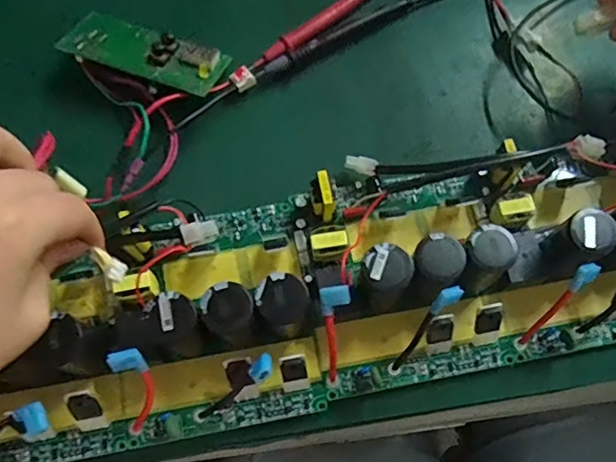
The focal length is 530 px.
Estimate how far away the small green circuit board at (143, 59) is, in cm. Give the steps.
Edges: (71, 29), (222, 77)
Actual span ≈ 10.9 cm
Span in the image = √((222 − 71)² + (77 − 29)²) = 158 px
Depth = focal length × actual span ÷ span in the image = 530 × 10.9 ÷ 158 = 36.6 cm
